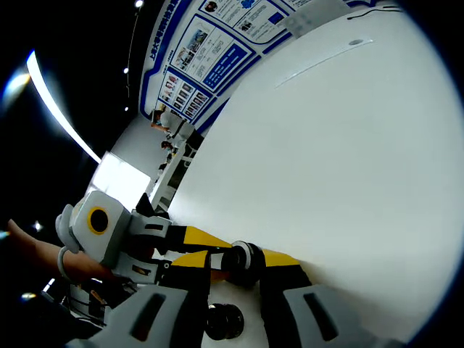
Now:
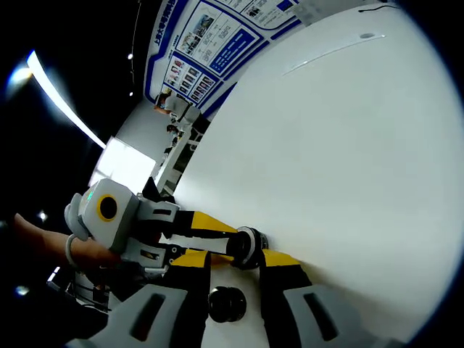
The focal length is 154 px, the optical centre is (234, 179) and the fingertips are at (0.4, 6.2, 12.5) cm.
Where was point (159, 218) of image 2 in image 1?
[151, 233]
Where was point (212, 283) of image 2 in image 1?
[210, 295]
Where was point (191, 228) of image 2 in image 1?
[184, 243]
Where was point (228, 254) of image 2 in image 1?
[223, 269]
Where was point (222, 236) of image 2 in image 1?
[217, 252]
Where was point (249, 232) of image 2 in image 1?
[244, 246]
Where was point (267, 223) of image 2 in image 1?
[261, 236]
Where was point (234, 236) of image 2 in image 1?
[229, 251]
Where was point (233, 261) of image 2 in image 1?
[229, 276]
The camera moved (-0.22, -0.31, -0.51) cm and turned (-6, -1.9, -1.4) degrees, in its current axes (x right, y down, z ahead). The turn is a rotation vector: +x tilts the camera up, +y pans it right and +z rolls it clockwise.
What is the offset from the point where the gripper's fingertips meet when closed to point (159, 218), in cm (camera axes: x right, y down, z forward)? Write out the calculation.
In image 1: (151, 233)
Lens distortion: too large to triangulate
Depth by eye ≈ 15.0 cm
Right of the camera ≈ -8.3 cm
Down from the camera ≈ 4.3 cm
From the fingertips = (right, down, depth) − fingertips = (-8.3, 4.3, 15.0) − (0.4, 6.2, 12.5) = (-8.7, -1.9, 2.5) cm
Between the fingers? no
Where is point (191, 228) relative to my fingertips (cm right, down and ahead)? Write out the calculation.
In image 1: (184, 243)
Lens distortion: small
Corrected for the turn = (184, 243) rotated by (6, 1.9, 1.4) degrees = (190, 223)
Parallax in y = 223 − 228 = -5 px, too small to triangulate
Depth by eye ≈ 14.3 cm
Right of the camera ≈ -4.3 cm
Down from the camera ≈ 4.8 cm
From the fingertips = (right, down, depth) − fingertips = (-4.3, 4.8, 14.3) − (0.4, 6.2, 12.5) = (-4.7, -1.4, 1.8) cm
Between the fingers? no
